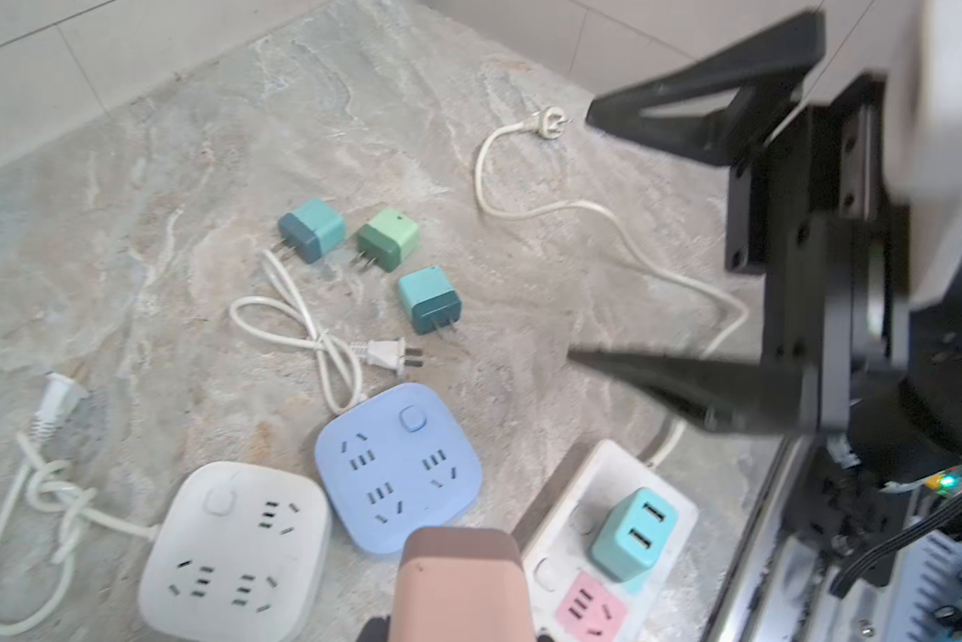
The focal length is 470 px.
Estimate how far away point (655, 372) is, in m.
0.176
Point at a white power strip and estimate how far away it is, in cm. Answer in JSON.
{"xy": [598, 635], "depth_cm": 28.0}
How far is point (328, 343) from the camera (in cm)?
36.7
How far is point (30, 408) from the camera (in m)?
0.351
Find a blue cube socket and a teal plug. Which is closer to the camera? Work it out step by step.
Blue cube socket: pixel (429, 298), depth ~ 39.1 cm
Teal plug: pixel (640, 524), depth ~ 26.6 cm
Depths: 26.6 < 39.1
Answer: teal plug
